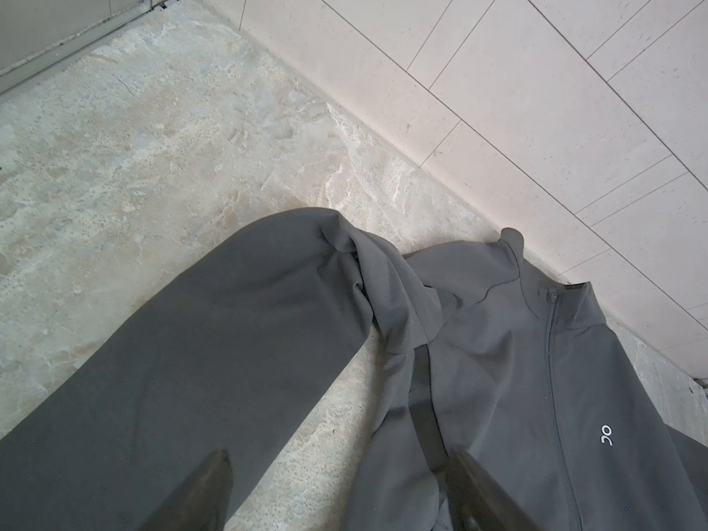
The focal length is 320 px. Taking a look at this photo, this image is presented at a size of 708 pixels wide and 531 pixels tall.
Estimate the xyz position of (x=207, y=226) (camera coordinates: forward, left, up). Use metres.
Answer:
(0.260, 0.123, 0.030)

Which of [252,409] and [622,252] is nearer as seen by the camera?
[252,409]

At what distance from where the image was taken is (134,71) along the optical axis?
0.965 ft

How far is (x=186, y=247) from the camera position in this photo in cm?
24.3

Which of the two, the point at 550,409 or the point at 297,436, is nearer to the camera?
the point at 297,436

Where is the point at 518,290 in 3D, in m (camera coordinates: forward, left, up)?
(0.432, -0.218, -0.032)

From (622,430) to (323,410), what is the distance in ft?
1.24

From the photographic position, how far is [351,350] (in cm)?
27.4

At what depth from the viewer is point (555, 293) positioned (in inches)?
18.31

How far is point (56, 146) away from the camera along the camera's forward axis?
228 millimetres

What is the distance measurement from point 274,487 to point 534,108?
48.6 cm

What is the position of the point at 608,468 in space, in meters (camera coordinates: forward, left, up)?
(0.352, -0.281, -0.211)

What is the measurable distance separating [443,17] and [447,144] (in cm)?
14.5

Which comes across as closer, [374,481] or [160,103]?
[374,481]

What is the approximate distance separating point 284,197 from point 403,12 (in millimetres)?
254

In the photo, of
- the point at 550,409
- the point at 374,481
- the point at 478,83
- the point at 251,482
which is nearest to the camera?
the point at 251,482

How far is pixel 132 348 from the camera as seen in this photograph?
0.19 meters

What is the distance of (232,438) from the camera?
20.0 cm

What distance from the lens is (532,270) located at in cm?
46.7

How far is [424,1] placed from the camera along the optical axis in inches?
14.68

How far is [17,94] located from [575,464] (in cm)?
59.1

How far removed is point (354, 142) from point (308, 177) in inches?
4.22

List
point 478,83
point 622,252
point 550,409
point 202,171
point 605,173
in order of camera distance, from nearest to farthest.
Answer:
point 202,171 < point 550,409 < point 478,83 < point 605,173 < point 622,252
